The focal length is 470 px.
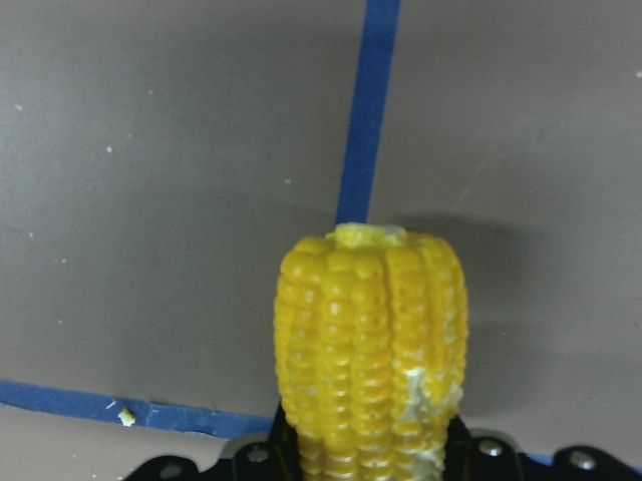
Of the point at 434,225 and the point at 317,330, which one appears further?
the point at 434,225

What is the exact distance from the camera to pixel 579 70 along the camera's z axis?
13.9 cm

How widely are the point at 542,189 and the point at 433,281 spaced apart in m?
0.060

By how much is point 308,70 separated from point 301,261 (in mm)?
63

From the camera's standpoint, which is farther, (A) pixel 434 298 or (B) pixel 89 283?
(B) pixel 89 283

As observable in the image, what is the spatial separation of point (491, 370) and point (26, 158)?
0.544 feet

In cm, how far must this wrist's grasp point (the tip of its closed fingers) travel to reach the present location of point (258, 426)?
3.6

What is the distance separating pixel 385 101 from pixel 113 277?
0.104m

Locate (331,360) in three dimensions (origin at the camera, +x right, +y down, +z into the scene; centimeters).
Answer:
(0.2, 2.7, 10.7)

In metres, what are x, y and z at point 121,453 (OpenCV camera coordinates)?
(-0.071, 0.075, 0.164)

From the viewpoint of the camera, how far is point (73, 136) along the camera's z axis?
0.145 meters

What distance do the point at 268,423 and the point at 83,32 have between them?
0.127 meters

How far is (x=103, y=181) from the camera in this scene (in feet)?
0.483

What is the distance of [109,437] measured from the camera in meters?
0.163

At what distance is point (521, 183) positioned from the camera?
0.146 metres

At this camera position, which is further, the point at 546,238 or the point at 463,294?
the point at 546,238

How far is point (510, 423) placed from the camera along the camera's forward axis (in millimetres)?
160

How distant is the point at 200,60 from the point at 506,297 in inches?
4.80

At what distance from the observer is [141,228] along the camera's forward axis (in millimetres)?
150

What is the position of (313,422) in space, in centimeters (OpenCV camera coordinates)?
(-0.2, 4.4, 11.3)

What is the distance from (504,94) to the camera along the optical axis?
141 millimetres

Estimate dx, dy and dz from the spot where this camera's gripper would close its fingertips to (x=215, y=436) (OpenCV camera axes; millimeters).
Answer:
(-50, 10, 2)

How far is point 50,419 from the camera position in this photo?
0.162 meters

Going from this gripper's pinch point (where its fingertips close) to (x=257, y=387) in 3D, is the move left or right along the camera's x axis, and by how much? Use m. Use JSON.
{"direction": "left", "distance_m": 0.035}
